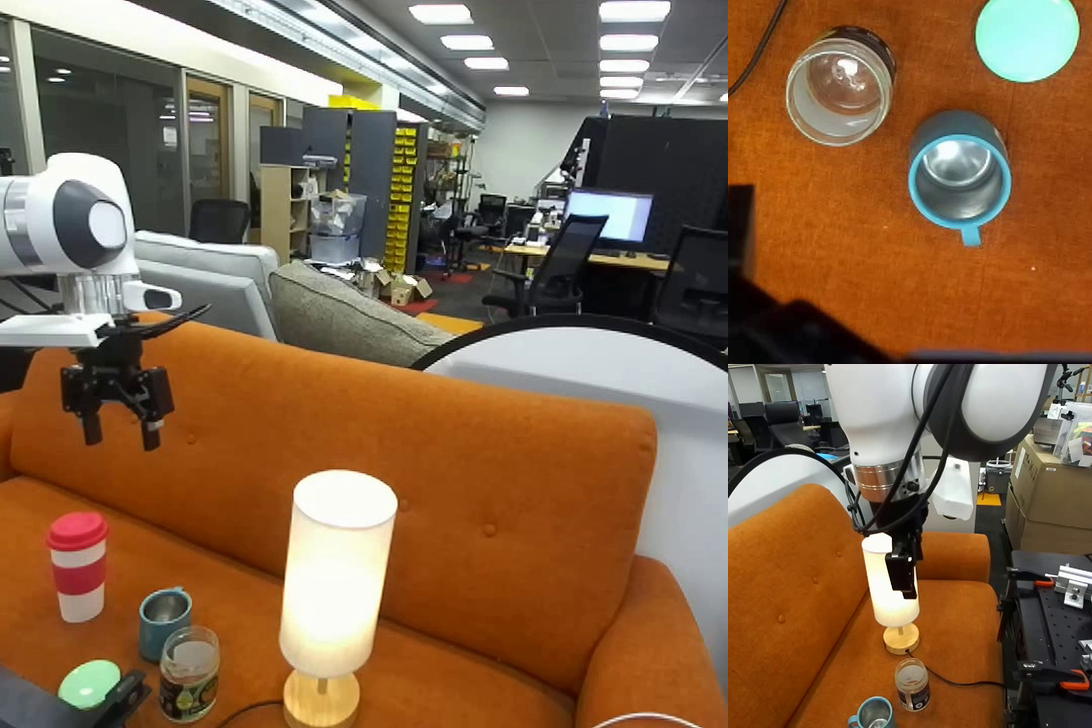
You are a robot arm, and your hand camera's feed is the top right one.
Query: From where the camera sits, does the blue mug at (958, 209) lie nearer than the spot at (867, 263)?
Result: yes
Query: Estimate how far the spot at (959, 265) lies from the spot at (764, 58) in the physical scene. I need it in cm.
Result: 28.3cm
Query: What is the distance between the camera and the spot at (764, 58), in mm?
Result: 604mm
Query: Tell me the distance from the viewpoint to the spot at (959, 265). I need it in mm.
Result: 673mm
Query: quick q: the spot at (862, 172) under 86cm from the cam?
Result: yes
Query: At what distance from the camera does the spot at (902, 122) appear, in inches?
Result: 24.4in
